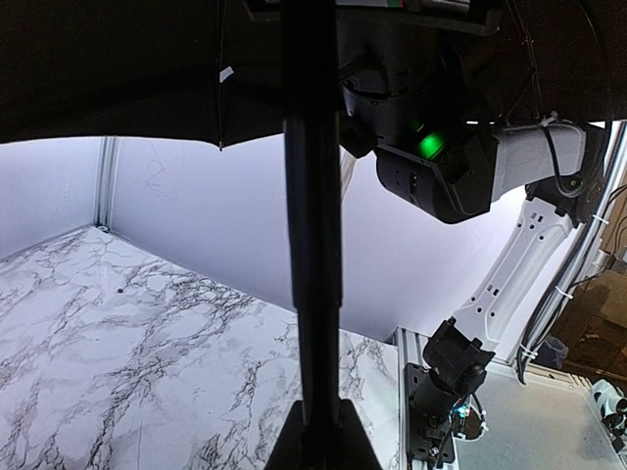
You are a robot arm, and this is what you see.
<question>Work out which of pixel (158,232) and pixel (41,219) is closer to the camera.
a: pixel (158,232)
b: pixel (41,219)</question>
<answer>b</answer>
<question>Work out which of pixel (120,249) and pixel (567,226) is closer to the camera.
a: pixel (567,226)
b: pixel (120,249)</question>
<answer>a</answer>
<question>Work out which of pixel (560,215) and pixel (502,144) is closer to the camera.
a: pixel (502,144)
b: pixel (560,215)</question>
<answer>a</answer>
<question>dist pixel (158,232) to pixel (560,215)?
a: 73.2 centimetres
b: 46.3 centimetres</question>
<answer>a</answer>
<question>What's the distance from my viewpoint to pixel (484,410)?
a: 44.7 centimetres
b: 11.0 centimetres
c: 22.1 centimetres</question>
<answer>a</answer>
